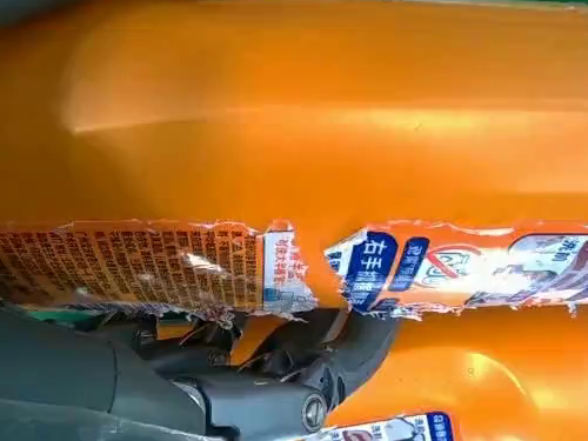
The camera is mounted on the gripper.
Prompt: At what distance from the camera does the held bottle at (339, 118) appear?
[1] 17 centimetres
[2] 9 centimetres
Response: [2] 9 centimetres

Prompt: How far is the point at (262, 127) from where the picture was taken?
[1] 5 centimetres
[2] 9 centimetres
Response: [2] 9 centimetres

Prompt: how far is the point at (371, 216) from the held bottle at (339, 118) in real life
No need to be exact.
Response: 2 centimetres.

